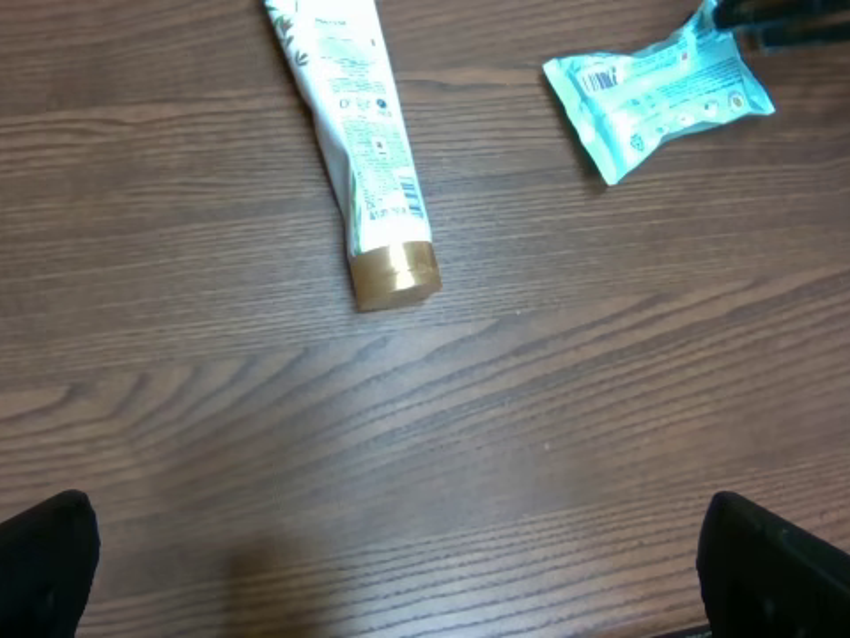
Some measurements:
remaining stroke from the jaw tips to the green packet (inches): 12.2
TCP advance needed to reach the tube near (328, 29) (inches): 11.8
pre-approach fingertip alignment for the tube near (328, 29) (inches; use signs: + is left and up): (+1.4, +3.1)
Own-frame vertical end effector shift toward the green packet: up
